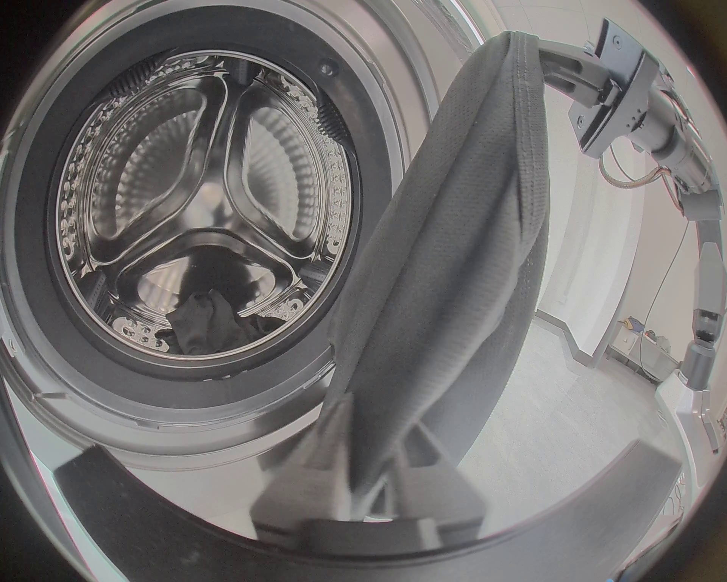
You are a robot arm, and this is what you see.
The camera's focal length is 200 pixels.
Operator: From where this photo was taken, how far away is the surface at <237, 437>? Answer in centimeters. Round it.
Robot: 15 centimeters
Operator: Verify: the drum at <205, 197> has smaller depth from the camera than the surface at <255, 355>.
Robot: Nope
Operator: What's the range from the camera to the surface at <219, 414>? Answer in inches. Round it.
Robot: 5 inches
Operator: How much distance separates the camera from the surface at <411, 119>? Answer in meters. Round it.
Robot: 0.15 meters
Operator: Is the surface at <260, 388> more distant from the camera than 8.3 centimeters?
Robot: Yep
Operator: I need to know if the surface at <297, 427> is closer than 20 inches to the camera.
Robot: Yep
